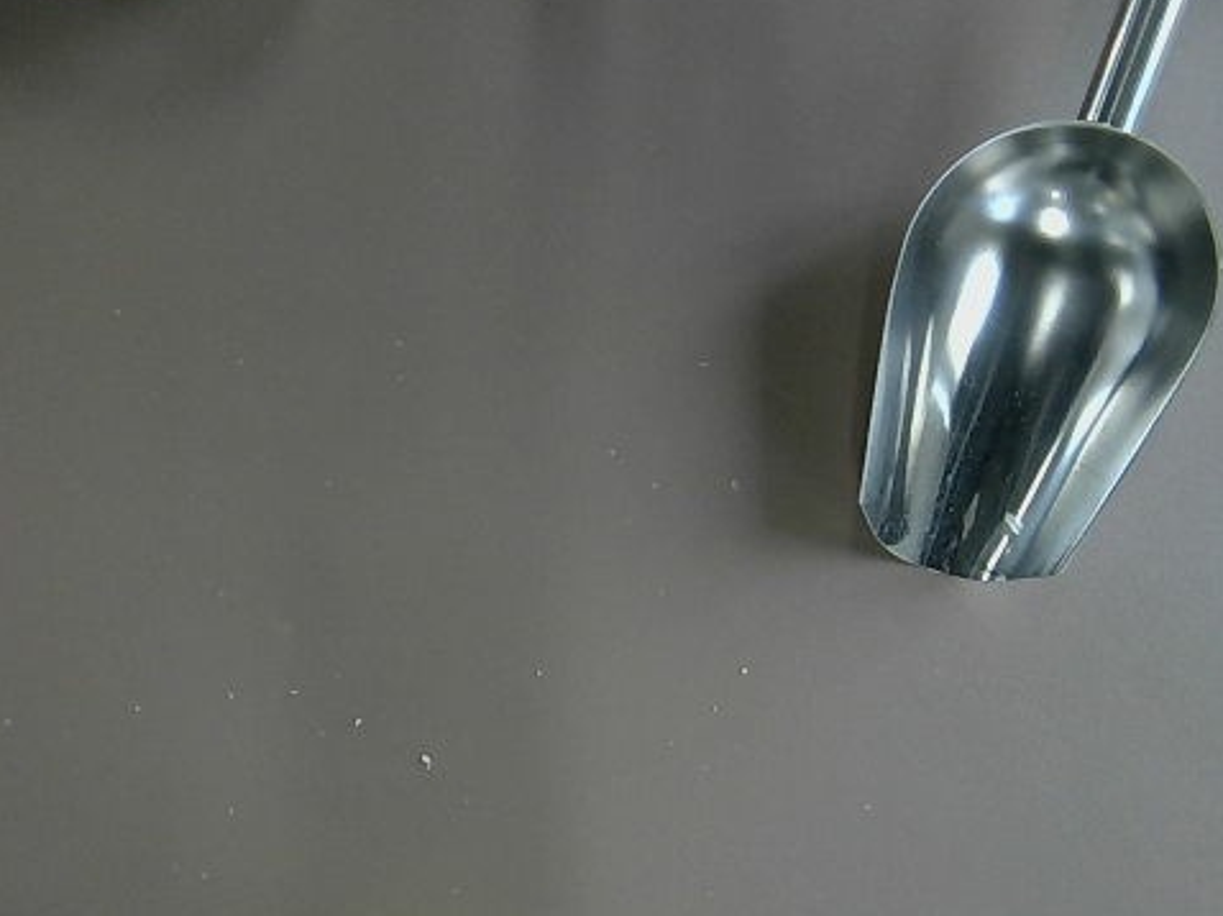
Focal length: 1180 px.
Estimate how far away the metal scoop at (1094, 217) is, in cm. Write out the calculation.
Actual span ≈ 8.5 cm
Edge pixels: (940, 177), (1217, 250)
Apparent span = √((1217 − 940)² + (250 − 177)²) = 286 px
Depth = focal length × actual span / apparent span = 1180 × 8.5 / 286 = 35.1 cm
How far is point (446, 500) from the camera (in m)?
0.41
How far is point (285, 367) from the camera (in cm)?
41.0
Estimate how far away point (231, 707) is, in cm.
40.8
